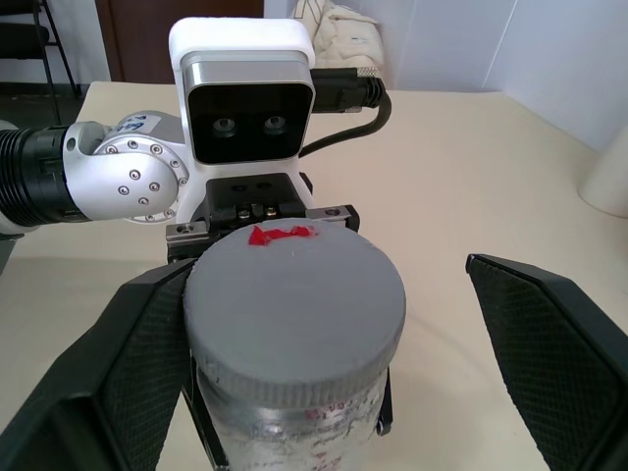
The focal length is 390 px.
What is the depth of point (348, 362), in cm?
7.2
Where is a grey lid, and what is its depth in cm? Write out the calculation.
Location: (295, 318)
Opposite edges: (185, 313), (404, 313)
Apparent span = 404 − 185 = 219 px
Real span ≈ 4.6 cm
Depth = focal length × real span ÷ apparent span = 390 × 4.6 ÷ 219 = 8.2 cm
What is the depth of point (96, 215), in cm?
22.1
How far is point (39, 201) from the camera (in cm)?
21.1
